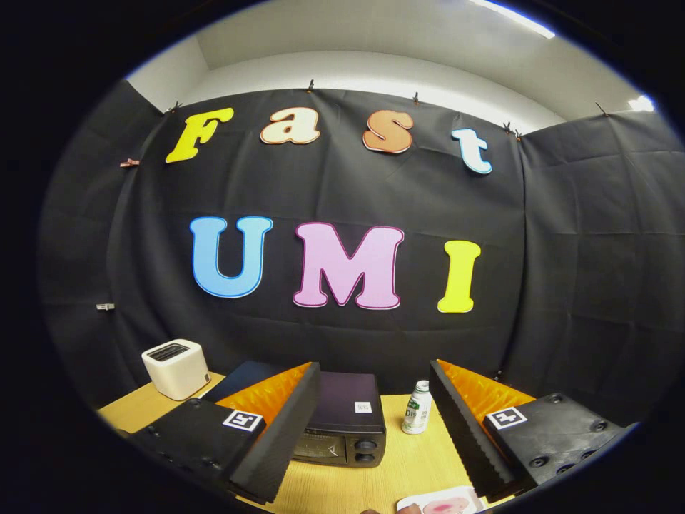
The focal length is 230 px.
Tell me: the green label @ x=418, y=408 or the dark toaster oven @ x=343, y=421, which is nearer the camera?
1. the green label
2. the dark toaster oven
2. the dark toaster oven
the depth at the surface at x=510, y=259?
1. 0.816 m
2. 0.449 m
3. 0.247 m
1. 0.816 m
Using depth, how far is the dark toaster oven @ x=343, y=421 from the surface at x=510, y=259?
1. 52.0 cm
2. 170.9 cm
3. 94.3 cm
3. 94.3 cm
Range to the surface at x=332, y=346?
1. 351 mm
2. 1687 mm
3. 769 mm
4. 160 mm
3. 769 mm
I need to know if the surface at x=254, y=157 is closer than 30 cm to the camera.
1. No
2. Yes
1. No
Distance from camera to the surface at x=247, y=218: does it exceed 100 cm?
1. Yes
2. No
2. No
